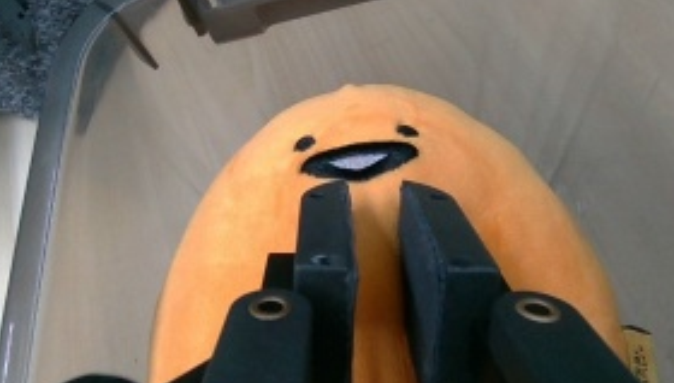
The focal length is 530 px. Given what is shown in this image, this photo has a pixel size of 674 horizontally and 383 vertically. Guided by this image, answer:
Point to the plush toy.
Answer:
[364, 155]

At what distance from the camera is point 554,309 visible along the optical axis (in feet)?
0.224

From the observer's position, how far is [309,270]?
0.238ft

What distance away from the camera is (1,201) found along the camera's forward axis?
286 mm

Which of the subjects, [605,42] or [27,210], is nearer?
[27,210]

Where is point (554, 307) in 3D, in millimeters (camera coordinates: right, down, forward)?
(28, 15, 69)

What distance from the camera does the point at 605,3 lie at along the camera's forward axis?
0.145 m

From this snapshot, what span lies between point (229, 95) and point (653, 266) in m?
0.217

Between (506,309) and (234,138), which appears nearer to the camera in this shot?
(506,309)

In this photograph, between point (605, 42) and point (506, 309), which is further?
point (605, 42)

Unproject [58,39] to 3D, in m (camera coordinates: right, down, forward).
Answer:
(-0.164, -0.089, 0.300)

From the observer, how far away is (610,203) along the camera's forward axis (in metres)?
0.224

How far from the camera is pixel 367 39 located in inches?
11.26

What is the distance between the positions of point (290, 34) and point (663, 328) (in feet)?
0.747

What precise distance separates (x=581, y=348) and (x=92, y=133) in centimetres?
12.7

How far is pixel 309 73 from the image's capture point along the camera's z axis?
0.930 ft

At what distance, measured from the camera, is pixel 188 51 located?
16.6 cm
